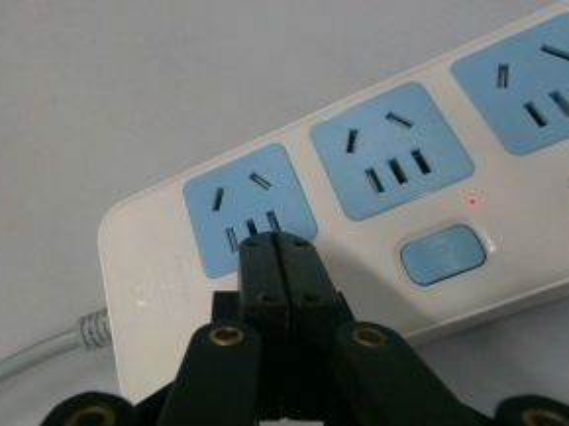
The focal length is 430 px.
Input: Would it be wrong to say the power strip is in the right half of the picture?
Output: no
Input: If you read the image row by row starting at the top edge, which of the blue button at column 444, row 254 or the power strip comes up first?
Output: the power strip
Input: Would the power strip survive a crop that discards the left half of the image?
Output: yes
